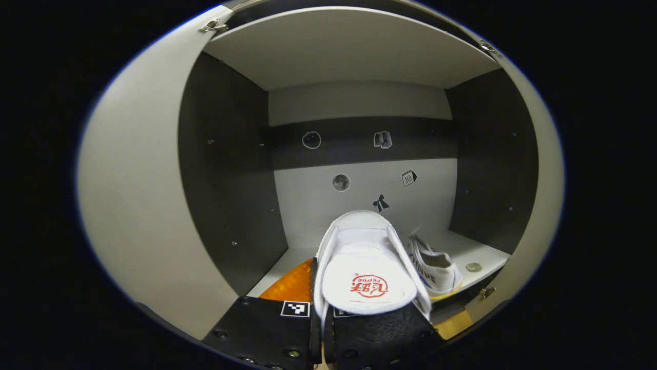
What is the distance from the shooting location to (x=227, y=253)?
159 millimetres

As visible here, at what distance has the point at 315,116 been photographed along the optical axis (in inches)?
13.09

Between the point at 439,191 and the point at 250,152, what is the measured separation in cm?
44.8

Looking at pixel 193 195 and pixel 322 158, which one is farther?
pixel 322 158

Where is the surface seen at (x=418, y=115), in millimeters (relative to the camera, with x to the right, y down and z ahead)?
(222, -201, 320)

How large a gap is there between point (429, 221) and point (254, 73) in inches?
22.45

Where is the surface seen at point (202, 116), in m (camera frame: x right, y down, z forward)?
(-0.138, -0.090, 0.126)

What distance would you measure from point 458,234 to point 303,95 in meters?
0.565

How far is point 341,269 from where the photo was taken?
9.9 cm

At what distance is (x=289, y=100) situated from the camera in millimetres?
325

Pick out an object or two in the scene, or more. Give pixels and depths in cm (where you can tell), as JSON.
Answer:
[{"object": "shoe cabinet", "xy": [226, 170], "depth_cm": 18.5}, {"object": "small round fitting", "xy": [474, 266]}]

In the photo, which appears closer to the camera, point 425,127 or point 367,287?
point 367,287

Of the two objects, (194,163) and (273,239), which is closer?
(194,163)

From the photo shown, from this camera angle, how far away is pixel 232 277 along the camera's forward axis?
0.487 feet

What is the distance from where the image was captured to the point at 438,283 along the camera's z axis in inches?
5.08

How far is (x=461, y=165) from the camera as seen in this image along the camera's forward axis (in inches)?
12.31

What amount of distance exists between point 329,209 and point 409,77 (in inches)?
16.39

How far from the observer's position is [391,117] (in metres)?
0.326
